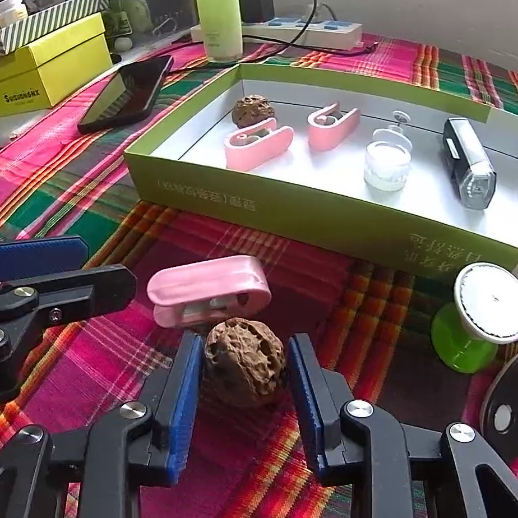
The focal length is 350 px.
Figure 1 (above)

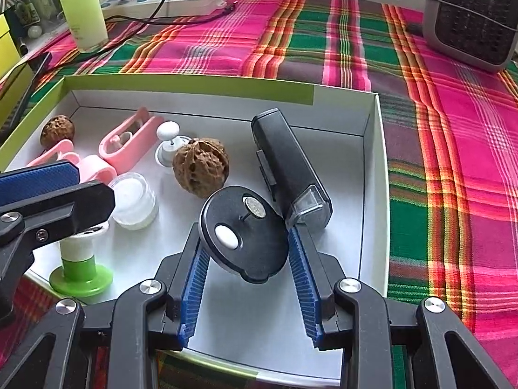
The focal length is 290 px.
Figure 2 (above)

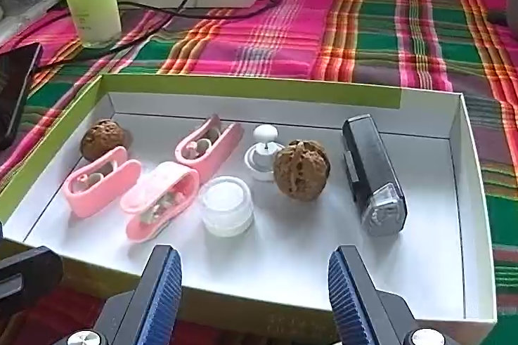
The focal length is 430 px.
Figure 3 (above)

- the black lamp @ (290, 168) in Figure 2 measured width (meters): 0.018
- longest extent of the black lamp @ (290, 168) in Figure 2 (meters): 0.068
